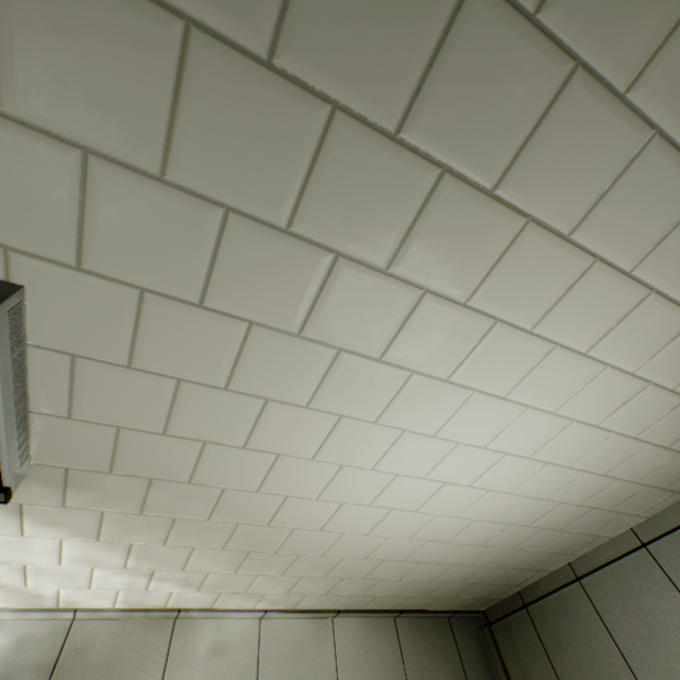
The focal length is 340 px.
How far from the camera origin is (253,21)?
0.53 meters

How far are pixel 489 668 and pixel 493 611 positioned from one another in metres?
0.35

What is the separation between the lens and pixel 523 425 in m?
1.28

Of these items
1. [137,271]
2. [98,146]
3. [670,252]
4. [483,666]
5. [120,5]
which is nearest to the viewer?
[120,5]

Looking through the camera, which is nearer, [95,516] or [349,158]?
[349,158]

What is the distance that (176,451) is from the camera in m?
1.12

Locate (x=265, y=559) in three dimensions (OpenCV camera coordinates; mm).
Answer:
(-371, 1087, 1685)

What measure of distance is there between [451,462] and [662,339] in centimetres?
82

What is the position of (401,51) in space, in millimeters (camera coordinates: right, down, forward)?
(104, -490, 578)

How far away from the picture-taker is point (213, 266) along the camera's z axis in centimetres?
76

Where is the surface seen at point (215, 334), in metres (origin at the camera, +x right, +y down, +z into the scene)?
(-0.32, -0.01, 0.87)

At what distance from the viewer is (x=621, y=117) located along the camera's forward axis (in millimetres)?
682

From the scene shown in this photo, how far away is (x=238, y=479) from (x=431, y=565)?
145cm

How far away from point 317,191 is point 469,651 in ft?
11.0

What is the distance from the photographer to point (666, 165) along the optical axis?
2.46ft

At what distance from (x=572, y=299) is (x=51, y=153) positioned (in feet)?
4.01

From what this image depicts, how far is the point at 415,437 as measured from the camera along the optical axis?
1235mm

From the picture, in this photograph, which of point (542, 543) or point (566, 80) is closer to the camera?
point (566, 80)

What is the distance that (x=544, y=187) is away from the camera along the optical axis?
75cm

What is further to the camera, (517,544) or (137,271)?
(517,544)

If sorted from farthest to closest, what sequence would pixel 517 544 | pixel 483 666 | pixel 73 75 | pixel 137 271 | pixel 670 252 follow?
pixel 483 666
pixel 517 544
pixel 670 252
pixel 137 271
pixel 73 75

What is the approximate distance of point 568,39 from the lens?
0.60 meters

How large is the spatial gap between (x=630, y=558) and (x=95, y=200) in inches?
118
